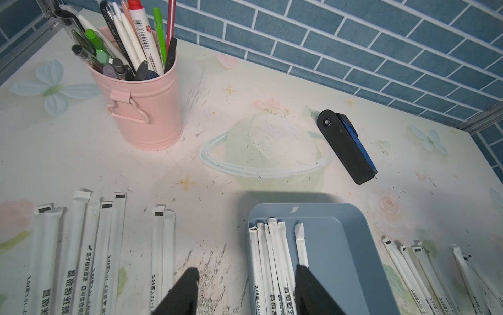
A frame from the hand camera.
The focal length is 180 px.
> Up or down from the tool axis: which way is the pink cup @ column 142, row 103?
up
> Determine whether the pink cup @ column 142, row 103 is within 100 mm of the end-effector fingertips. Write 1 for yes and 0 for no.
0
